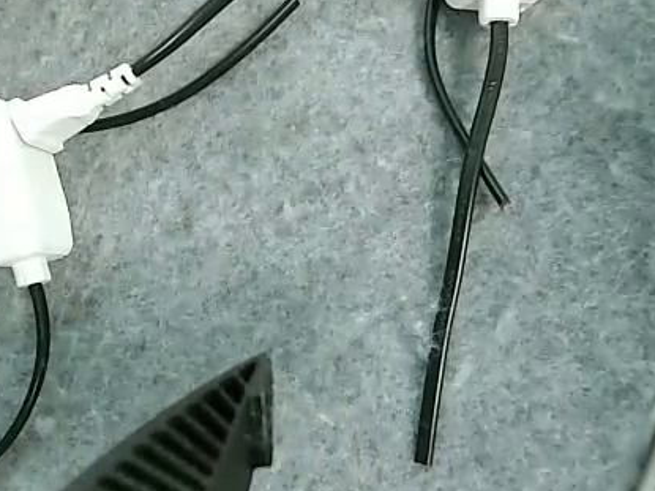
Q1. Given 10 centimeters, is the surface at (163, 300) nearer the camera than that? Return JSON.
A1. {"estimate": false}

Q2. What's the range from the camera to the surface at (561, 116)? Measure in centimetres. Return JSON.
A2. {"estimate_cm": 21.4}

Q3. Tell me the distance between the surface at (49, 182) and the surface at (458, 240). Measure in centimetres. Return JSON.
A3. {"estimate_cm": 12.6}

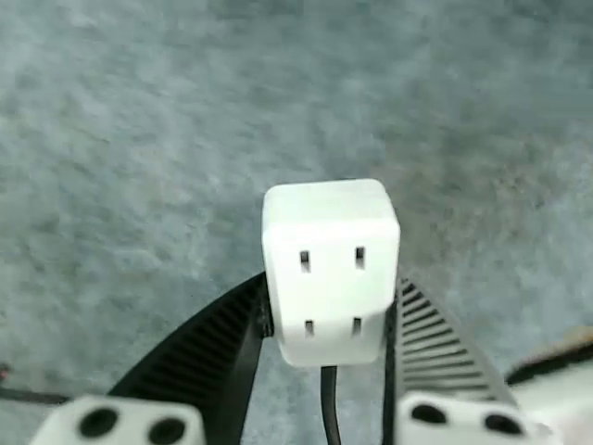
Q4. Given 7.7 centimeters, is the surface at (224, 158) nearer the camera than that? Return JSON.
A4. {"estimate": false}

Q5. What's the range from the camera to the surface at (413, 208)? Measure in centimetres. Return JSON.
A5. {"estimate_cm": 14.3}

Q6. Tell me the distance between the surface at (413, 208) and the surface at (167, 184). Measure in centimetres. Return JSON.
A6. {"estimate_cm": 8.2}

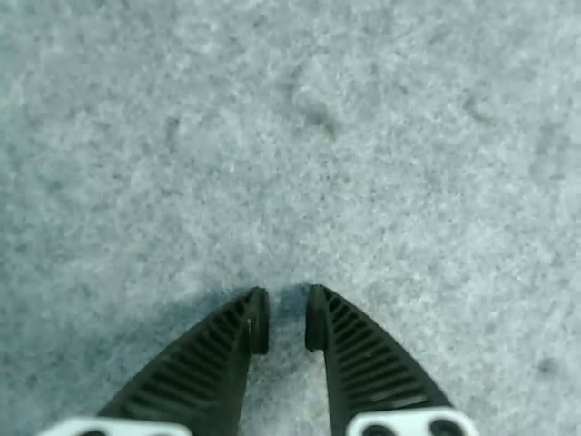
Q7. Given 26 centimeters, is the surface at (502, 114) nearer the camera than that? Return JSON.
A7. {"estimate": true}

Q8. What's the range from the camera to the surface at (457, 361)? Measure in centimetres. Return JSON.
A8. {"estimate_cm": 12.9}

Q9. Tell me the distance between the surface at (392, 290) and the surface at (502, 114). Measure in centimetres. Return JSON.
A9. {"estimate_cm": 6.7}

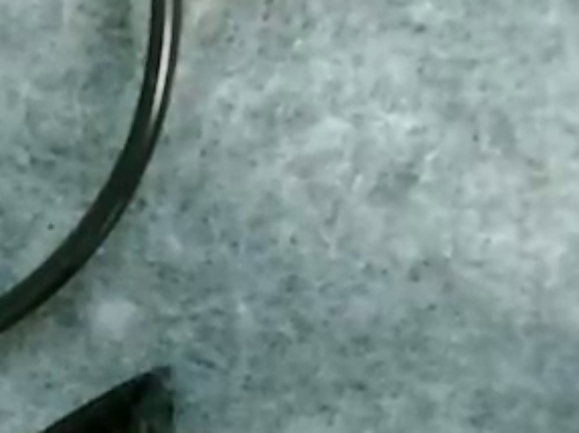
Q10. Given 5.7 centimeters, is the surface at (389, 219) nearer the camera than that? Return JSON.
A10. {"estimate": false}

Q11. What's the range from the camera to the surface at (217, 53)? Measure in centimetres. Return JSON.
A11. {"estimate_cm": 12.0}

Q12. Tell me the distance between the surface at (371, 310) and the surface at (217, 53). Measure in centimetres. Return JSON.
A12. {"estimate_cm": 4.0}

